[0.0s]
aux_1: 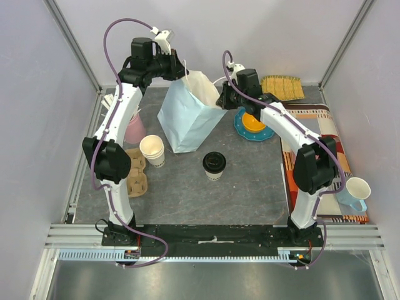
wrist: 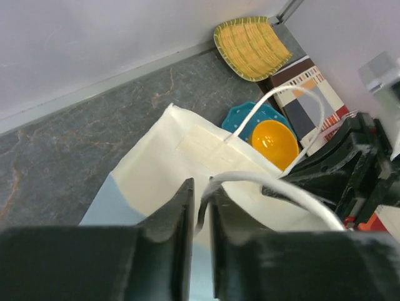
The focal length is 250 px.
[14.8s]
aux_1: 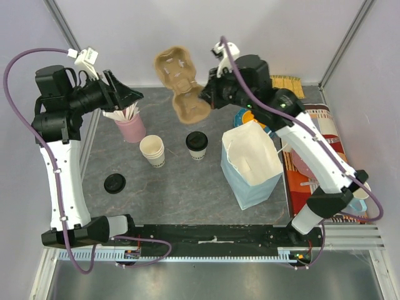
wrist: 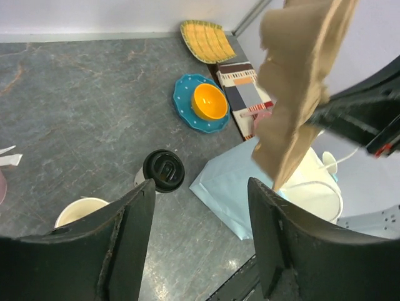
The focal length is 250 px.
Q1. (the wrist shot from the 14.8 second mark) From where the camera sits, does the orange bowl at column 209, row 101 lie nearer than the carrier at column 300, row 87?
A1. No

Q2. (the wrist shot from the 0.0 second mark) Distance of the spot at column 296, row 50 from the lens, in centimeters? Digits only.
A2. 71.5

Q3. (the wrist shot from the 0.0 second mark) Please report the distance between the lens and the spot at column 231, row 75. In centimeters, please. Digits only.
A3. 59.3

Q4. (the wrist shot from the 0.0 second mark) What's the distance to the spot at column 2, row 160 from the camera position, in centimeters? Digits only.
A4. 37.4

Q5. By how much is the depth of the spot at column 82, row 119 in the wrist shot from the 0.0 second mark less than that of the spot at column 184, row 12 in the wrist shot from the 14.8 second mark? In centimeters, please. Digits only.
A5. 33.1

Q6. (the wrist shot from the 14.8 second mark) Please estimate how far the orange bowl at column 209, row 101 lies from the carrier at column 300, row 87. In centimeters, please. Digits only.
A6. 57.5

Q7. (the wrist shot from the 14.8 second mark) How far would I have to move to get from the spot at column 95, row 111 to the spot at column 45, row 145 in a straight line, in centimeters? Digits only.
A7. 13.4

